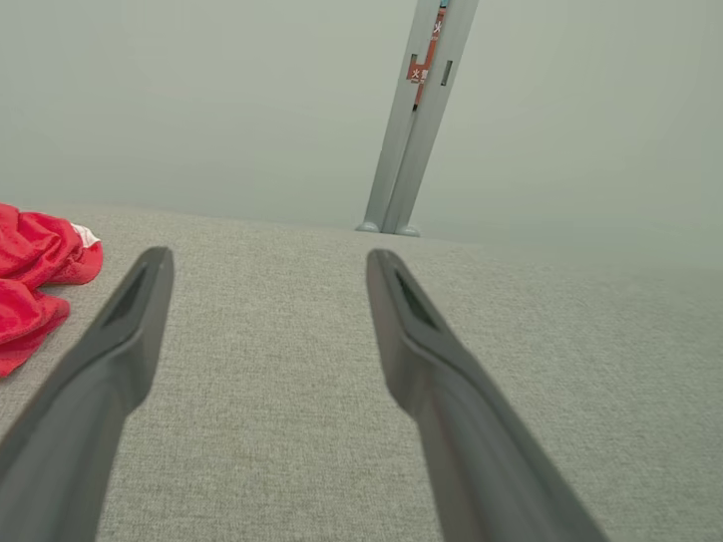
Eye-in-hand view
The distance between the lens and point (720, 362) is 406 mm.
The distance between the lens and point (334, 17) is 634 mm.
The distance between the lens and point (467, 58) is 701 mm.
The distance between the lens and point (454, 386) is 78 mm.
